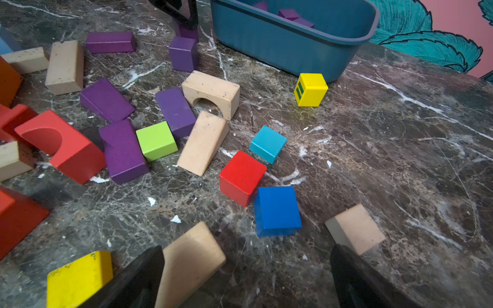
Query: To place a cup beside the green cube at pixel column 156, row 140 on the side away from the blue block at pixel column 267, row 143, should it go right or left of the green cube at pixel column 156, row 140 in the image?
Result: left
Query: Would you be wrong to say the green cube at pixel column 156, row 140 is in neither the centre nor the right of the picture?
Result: no
